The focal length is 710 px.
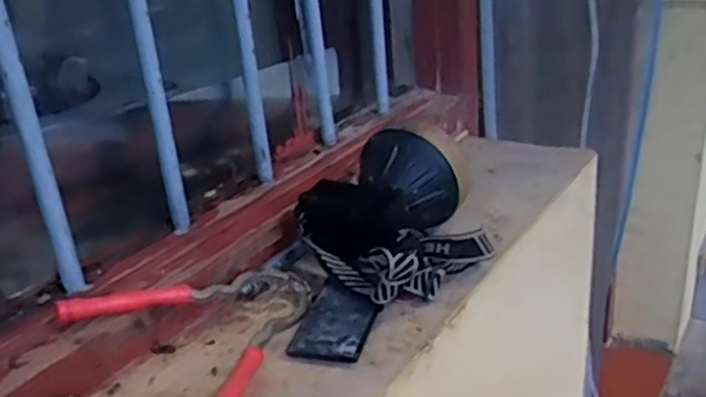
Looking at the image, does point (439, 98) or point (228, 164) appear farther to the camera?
point (439, 98)

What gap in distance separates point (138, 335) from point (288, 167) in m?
0.239

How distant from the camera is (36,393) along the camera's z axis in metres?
0.440

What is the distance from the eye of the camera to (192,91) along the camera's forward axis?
640 mm

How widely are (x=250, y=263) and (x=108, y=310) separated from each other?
132 mm

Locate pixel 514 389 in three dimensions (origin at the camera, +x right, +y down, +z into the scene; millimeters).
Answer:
(162, 191, 701)

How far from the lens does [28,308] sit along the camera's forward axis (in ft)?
1.626

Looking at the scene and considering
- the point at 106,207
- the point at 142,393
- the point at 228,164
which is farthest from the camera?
the point at 228,164

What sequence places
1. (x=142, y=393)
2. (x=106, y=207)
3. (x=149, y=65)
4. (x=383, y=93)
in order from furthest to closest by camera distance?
(x=383, y=93) → (x=106, y=207) → (x=149, y=65) → (x=142, y=393)

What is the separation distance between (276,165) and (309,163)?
3.9 centimetres

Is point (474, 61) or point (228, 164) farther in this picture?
point (474, 61)

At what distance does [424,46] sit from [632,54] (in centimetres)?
65.2

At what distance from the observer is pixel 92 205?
60.9cm

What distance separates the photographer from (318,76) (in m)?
0.697

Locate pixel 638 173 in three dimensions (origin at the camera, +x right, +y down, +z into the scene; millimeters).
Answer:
(648, -56, 1581)

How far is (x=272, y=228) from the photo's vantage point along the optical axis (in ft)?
2.026

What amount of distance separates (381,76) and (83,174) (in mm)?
331

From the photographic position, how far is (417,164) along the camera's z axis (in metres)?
0.588

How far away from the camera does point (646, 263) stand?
1.755 metres

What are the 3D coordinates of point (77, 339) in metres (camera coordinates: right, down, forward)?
(-0.177, 0.091, 0.470)

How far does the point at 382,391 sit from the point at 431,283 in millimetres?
109

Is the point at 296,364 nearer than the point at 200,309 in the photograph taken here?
Yes

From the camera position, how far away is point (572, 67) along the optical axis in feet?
3.570
